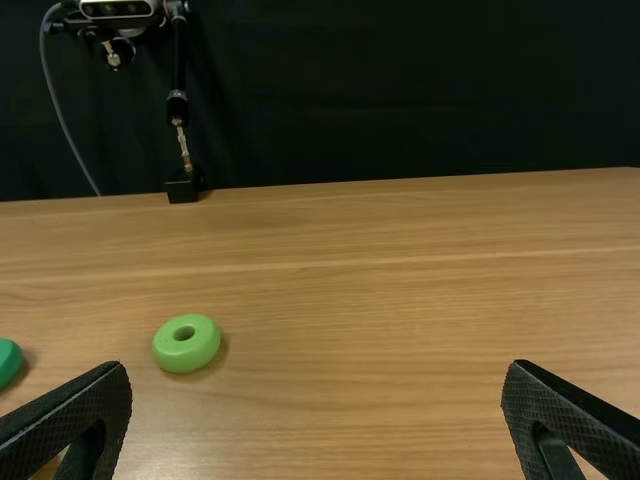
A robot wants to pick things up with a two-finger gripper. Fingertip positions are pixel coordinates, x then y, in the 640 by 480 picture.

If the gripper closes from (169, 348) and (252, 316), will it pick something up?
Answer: No

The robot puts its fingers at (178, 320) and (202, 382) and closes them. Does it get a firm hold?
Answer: Yes

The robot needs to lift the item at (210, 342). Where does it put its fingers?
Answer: [[142, 366], [232, 333]]

